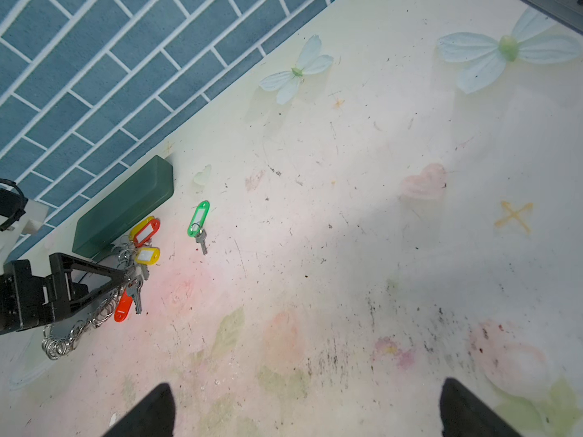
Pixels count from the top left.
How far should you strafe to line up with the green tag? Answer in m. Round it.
Should be 0.13 m left.
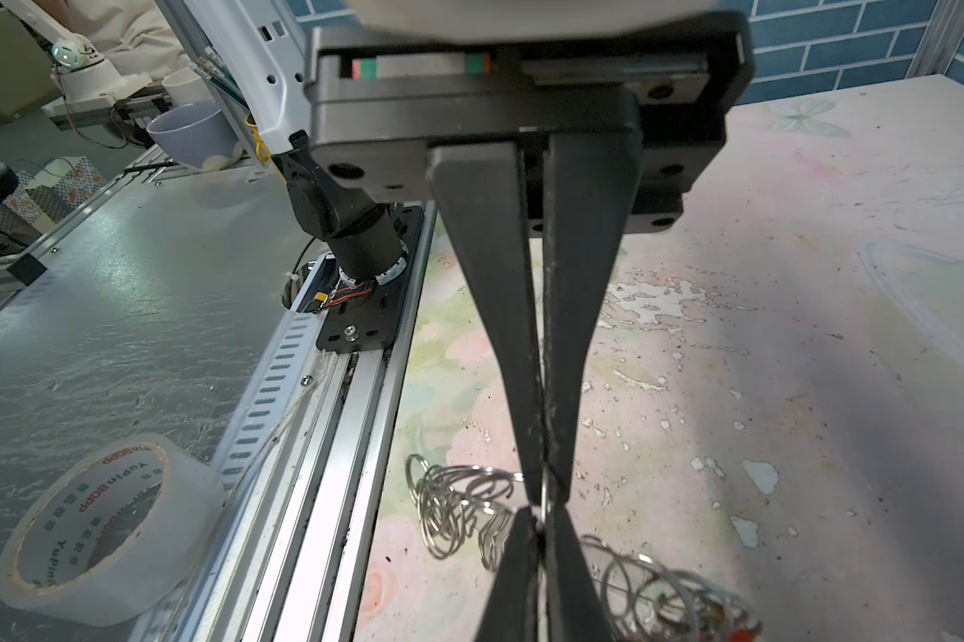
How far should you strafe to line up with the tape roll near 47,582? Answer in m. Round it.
Should be 0.28 m left.
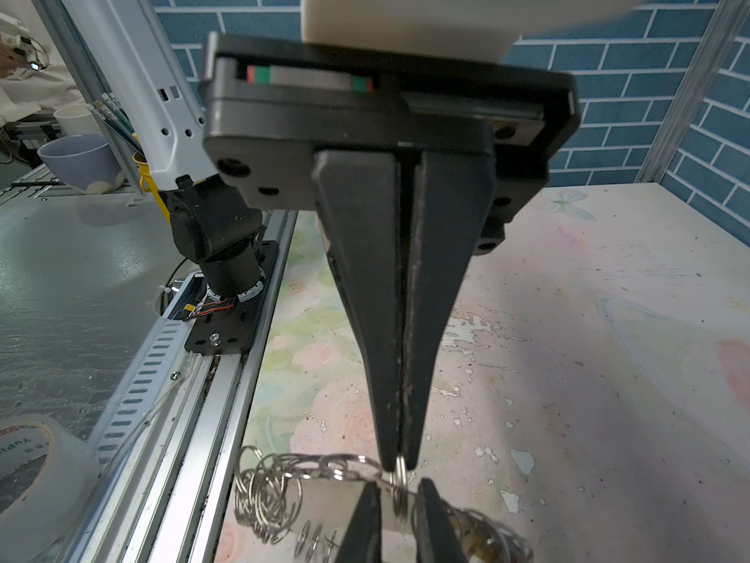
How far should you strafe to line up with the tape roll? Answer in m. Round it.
Should be 0.26 m left.
